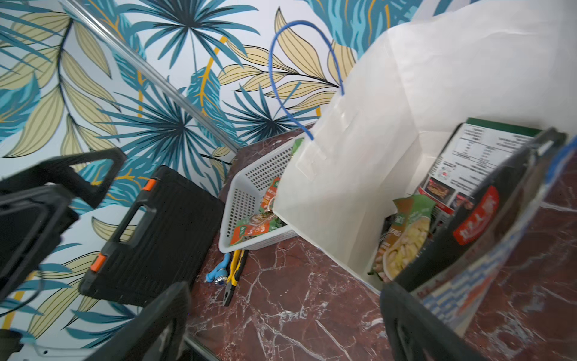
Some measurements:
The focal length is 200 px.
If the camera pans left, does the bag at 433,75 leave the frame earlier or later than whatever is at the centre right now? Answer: Earlier
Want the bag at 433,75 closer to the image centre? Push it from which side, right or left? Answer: Right
